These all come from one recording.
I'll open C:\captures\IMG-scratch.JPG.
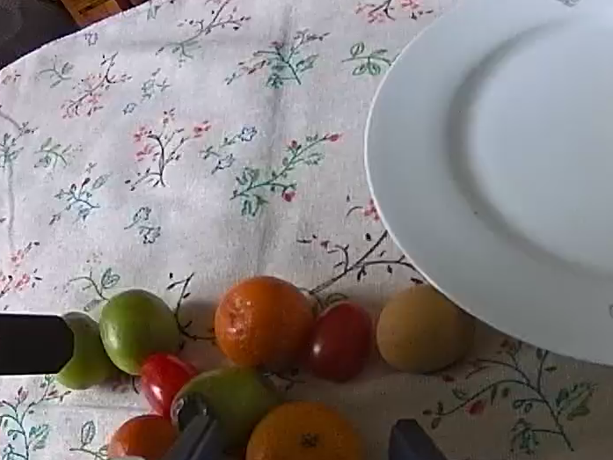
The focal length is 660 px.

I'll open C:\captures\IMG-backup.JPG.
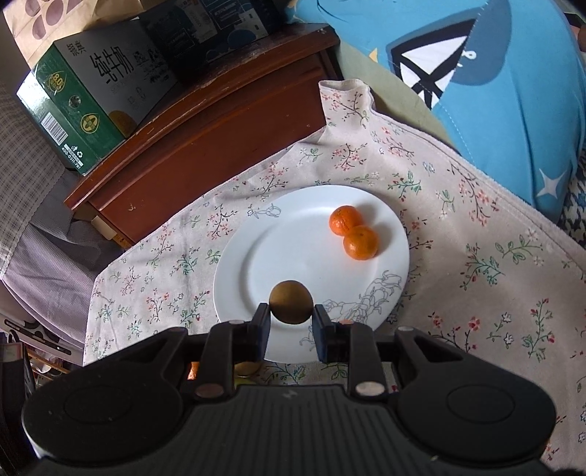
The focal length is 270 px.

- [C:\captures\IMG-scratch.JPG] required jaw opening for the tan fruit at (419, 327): 2.8 cm.
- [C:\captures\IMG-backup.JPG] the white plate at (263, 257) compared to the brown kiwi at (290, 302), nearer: The brown kiwi.
